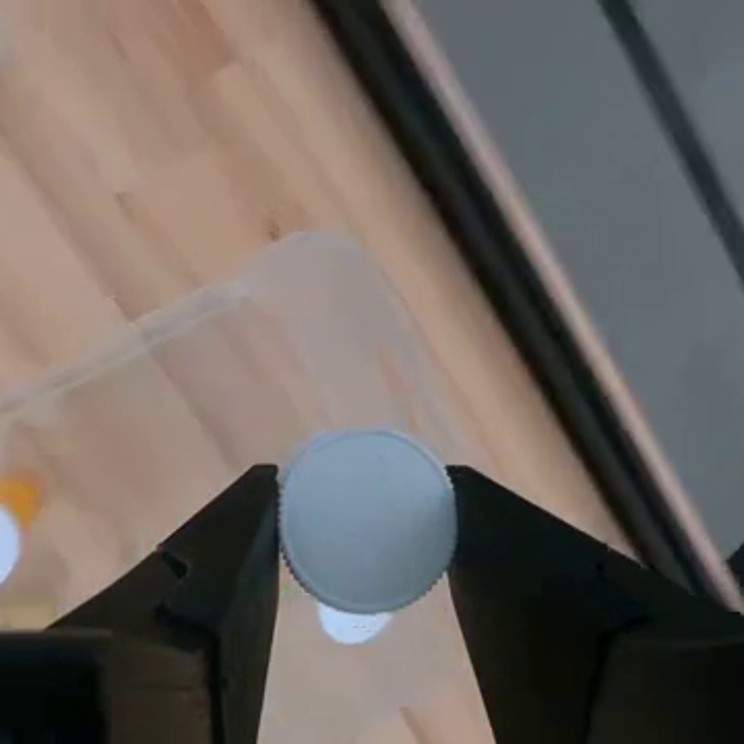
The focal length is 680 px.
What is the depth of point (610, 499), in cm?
31.0
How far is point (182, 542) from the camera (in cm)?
7.7
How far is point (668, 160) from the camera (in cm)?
117.3
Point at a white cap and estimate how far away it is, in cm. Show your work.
Location: (362, 515)
Endpoints: (318, 437), (416, 602)
Span in the image = √((416 − 318)² + (602 − 437)²) = 192 px
Actual span ≈ 2.7 cm
Distance from the camera = focal length × actual span ÷ span in the image = 680 × 2.7 ÷ 192 = 9.6 cm
